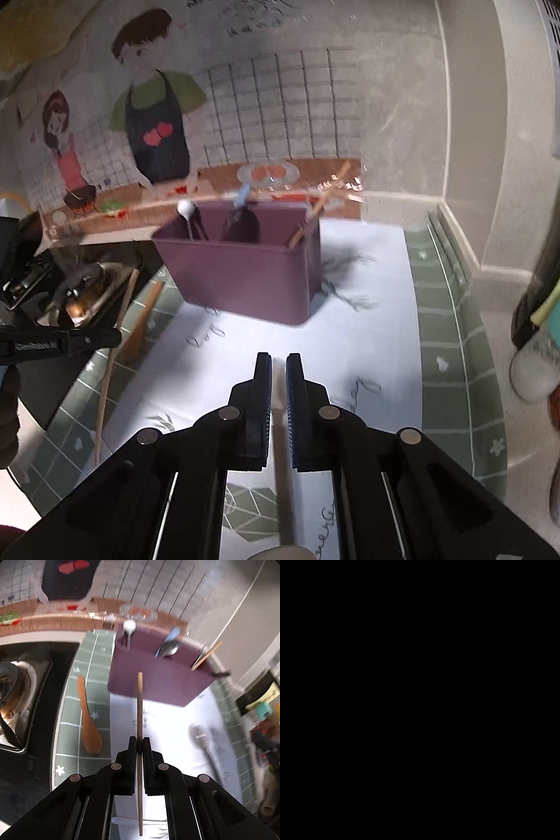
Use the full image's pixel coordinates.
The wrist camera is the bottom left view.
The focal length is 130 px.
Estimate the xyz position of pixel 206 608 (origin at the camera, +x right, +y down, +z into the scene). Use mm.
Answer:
(219, -304, 321)

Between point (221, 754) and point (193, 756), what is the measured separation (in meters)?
0.094

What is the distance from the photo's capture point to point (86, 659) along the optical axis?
0.273 metres

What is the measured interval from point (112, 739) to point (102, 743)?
17 millimetres

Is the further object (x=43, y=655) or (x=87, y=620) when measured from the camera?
(x=87, y=620)

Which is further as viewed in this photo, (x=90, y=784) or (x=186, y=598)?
(x=186, y=598)

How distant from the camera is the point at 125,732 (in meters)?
0.211

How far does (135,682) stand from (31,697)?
0.187 metres

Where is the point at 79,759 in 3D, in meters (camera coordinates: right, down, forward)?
(-0.085, 0.083, 0.160)

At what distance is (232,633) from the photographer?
1.135ft

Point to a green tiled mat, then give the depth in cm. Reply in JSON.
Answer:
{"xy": [69, 728], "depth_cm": 17.8}

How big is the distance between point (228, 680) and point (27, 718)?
1.723 ft

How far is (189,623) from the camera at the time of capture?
0.372 m

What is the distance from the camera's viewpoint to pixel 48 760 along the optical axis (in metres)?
0.139

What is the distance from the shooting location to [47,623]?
0.283 meters

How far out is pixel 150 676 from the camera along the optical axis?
0.208 m

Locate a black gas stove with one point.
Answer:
[6, 697]

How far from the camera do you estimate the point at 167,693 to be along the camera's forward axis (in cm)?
24.7
